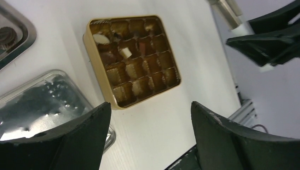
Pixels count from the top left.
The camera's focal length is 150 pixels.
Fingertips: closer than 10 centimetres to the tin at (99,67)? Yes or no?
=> No
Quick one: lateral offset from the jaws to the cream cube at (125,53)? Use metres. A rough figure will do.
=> Left: 0.05 metres
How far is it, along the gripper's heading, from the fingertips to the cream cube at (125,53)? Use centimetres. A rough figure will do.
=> 18 centimetres
